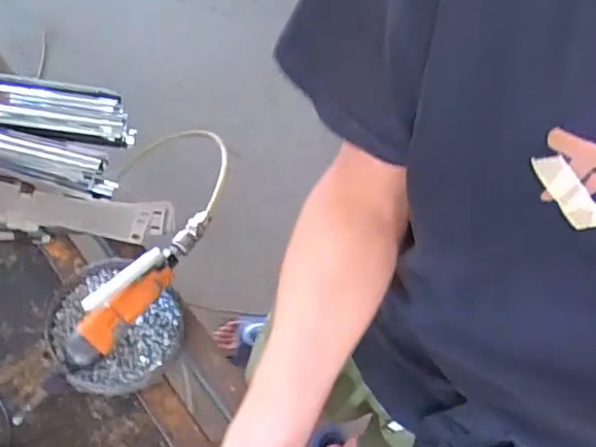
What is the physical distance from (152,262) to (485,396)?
34.0cm

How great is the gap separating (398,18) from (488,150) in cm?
8.2

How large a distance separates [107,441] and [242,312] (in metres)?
1.003

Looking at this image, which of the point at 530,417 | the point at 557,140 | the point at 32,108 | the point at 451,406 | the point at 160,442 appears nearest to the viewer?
the point at 557,140

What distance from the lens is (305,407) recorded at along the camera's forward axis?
1.532ft

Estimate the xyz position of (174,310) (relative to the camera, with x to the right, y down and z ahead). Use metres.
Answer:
(-0.137, 0.097, 0.640)

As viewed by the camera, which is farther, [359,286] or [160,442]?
[160,442]

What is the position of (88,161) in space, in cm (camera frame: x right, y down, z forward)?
(-26.9, -8.0, 73.1)

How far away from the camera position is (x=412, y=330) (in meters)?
0.501

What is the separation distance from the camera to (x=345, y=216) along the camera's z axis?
440 millimetres

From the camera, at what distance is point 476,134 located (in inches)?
11.80

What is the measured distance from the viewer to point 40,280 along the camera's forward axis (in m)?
0.662

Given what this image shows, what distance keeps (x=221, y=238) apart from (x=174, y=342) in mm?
1023

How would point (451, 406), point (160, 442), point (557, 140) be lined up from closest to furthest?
1. point (557, 140)
2. point (451, 406)
3. point (160, 442)

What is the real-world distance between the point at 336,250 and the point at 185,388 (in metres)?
0.281

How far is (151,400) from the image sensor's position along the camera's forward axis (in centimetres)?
61.7

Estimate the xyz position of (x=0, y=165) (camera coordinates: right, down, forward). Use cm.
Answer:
(-37.8, -7.4, 71.8)

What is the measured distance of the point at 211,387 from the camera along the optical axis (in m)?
0.637

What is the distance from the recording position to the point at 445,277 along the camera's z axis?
0.421 meters

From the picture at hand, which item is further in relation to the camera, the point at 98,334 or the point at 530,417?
the point at 98,334

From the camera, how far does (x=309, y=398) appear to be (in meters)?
0.468

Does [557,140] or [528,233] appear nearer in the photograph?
[557,140]

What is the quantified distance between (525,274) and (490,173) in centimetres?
8.0
